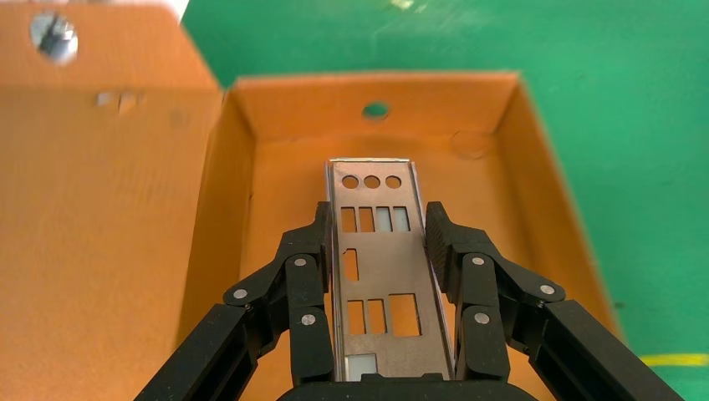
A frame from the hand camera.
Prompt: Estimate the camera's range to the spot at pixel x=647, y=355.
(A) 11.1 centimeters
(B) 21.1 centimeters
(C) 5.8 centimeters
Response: B

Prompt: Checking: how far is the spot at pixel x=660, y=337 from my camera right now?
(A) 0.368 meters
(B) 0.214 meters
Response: B

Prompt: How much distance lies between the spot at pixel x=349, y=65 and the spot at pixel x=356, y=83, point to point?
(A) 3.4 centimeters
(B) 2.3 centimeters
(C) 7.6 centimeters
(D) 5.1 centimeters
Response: C

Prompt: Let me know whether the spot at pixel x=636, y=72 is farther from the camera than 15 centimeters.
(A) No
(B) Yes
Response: B

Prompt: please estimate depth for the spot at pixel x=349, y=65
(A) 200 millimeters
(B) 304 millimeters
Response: B

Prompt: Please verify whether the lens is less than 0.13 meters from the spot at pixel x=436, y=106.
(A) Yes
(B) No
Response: B

